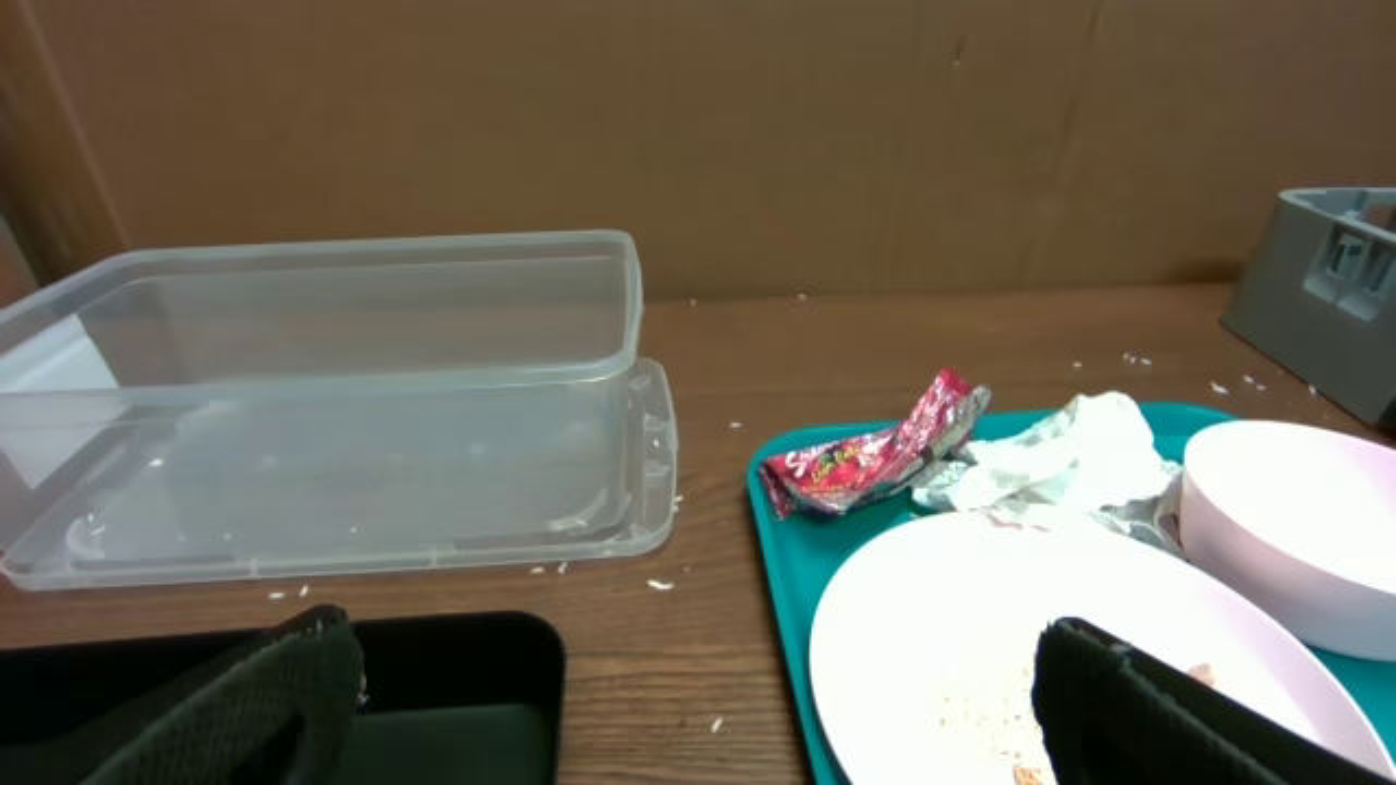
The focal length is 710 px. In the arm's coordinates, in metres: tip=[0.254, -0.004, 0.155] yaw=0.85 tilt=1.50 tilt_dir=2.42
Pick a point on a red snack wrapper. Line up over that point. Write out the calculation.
Red snack wrapper: at (825, 478)
Going straight down, the gripper lands: below the image
Gap right in the image ≈ 0.065 m
Gap up in the image ≈ 0.229 m
Image right, in the arm's axes = (cos(yaw), sin(yaw)) = (cos(0.85), sin(0.85)) = (0.660, 0.751)
Image up, in the arm's axes = (-sin(yaw), cos(yaw)) = (-0.751, 0.660)
Move = gap right × image right + gap up × image up = 0.065 × (0.660, 0.751) + 0.229 × (-0.751, 0.660) = (-0.129, 0.200) m
Target = tip + move = (0.254, -0.004) + (-0.129, 0.200) = (0.125, 0.196) m
Length of the move = √((-0.129)² + 0.200²) = 0.238 m
Lined up to begin with (within 0.02 m)? 0.238 ≥ 0.02, so no
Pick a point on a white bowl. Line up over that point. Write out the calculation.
White bowl: at (1288, 515)
Going straight down, the gripper lands: below the image
Gap right in the image ≈ 0.293 m
Gap up in the image ≈ 0.206 m
Image right, in the arm's axes = (cos(yaw), sin(yaw)) = (cos(0.85), sin(0.85)) = (0.660, 0.751)
Image up, in the arm's axes = (-sin(yaw), cos(yaw)) = (-0.751, 0.660)
Move = gap right × image right + gap up × image up = 0.293 × (0.660, 0.751) + 0.206 × (-0.751, 0.660) = (0.039, 0.356) m
Target = tip + move = (0.254, -0.004) + (0.039, 0.356) = (0.293, 0.352) m
Length of the move = √(0.039² + 0.356²) = 0.358 m
Lined up to begin with (within 0.02 m)? 0.358 ≥ 0.02, so no
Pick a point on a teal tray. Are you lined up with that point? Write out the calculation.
Teal tray: at (808, 544)
Going straight down, the gripper lands: below the image
Gap right in the image ≈ 0.053 m
Gap up in the image ≈ 0.199 m
Image right, in the arm's axes = (cos(yaw), sin(yaw)) = (cos(0.85), sin(0.85)) = (0.660, 0.751)
Image up, in the arm's axes = (-sin(yaw), cos(yaw)) = (-0.751, 0.660)
Move = gap right × image right + gap up × image up = 0.053 × (0.660, 0.751) + 0.199 × (-0.751, 0.660) = (-0.114, 0.171) m
Target = tip + move = (0.254, -0.004) + (-0.114, 0.171) = (0.140, 0.167) m
Length of the move = √((-0.114)² + 0.171²) = 0.206 m
Lined up (within 0.02 m)? 0.206 ≥ 0.02, so no
